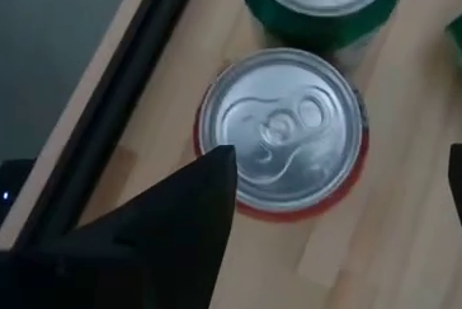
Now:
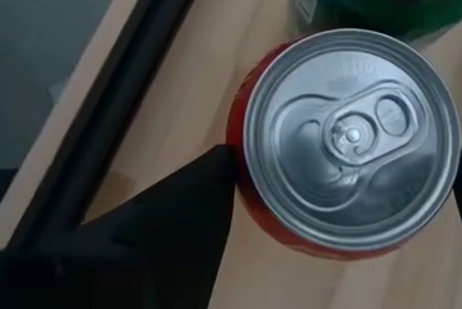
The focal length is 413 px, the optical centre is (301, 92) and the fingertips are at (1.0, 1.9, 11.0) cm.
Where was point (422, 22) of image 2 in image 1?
[340, 35]
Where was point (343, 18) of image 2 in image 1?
[283, 36]
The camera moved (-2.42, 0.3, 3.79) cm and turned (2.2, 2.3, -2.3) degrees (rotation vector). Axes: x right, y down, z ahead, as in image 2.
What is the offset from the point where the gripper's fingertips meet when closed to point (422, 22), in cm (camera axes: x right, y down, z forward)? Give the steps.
In image 1: (340, 35)
Lens distortion: small
With the camera's turn undone = (340, 35) rotated by (-2.2, -2.3, 2.3) degrees = (325, 52)
Parallax in x = 325 - 422 = -97 px
Pixels from centre = 325 - 301 = 24 px
Depth = (focal length * move right - pixels from centre * move ahead) / parallax = (413 * (-2.42) - 24 * 3.79) / (-97) = (-999.46 - 90.96) / (-97) = -1090.42 / (-97) = 11.2 cm
Right of the camera = (x - centre x) * depth / focal length = (422 - 301) * 11.2 / 413 = 3.3 cm
Down from the camera = (y - centre y) * depth / focal length = (22 - 92) * 11.2 / 413 = -1.9 cm
Offset = (right, down, depth) - fingertips = (3.3, -1.9, 11.2) - (1.0, 1.9, 11.0) = (2.3, -3.8, 0.2) cm
Between the fingers? no
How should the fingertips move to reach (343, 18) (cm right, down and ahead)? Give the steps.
In image 1: (283, 36)
Lens distortion: small
With the camera's turn undone = (283, 36) rotated by (-2.2, -2.3, 2.3) degrees = (268, 51)
Parallax in x = 268 - 343 = -75 px
Pixels from centre = 268 - 301 = -33 px
Depth = (focal length * move right - pixels from centre * move ahead) / parallax = (413 * (-2.42) - (-33) * 3.79) / (-75) = (-999.46 - (-125.07)) / (-75) = -874.39 / (-75) = 11.7 cm
Right of the camera = (x - centre x) * depth / focal length = (343 - 301) * 11.7 / 413 = 1.2 cm
Down from the camera = (y - centre y) * depth / focal length = (18 - 92) * 11.7 / 413 = -2.1 cm
Offset = (right, down, depth) - fingertips = (1.2, -2.1, 11.7) - (1.0, 1.9, 11.0) = (0.2, -4.0, 0.7) cm
Between the fingers? no
